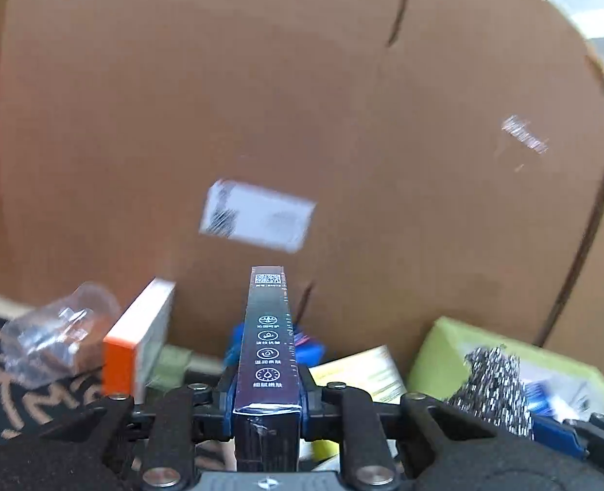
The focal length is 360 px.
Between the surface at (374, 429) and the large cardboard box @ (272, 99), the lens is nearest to the surface at (374, 429).
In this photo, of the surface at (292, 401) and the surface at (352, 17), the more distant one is the surface at (352, 17).
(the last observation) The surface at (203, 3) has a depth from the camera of 23 cm.
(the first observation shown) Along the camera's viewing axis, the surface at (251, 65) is 25 cm out.
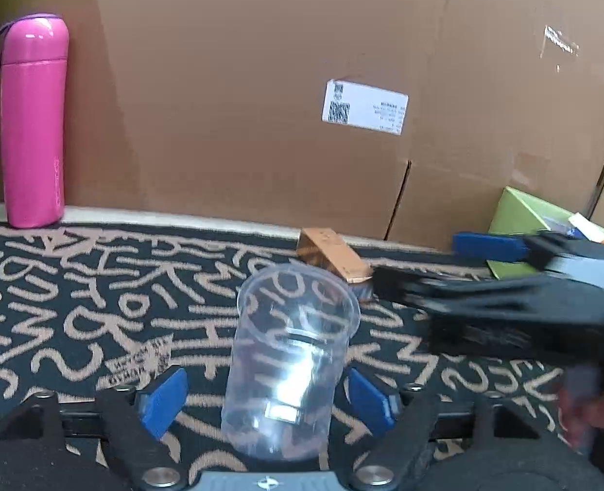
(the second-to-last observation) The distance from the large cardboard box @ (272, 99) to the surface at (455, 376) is 27 cm.
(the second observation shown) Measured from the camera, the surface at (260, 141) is 34 cm away.
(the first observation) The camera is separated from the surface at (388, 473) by 6 cm.
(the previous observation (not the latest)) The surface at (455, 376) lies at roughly 28 cm from the camera.
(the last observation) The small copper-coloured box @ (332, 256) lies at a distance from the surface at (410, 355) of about 10 cm.
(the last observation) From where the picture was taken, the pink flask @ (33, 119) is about 24 cm away.
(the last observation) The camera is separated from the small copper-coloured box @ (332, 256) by 29 cm.
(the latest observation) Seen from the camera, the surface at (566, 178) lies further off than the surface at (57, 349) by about 23 cm.
